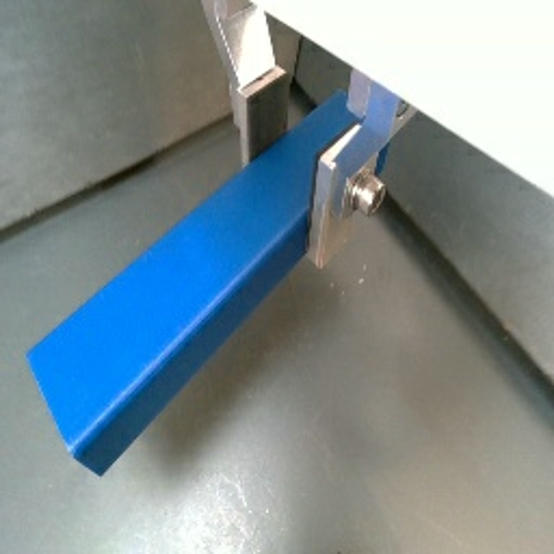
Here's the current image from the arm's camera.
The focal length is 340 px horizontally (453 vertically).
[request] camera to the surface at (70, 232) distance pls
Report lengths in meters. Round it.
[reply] 0.21 meters
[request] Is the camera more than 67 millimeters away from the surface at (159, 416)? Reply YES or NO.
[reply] YES
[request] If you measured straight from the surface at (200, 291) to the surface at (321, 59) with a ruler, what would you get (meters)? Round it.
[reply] 0.18 meters
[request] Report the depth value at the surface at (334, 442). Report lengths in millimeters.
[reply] 157 millimeters
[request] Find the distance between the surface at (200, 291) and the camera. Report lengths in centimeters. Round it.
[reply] 12 centimeters
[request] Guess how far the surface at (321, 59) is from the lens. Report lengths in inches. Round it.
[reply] 10 inches
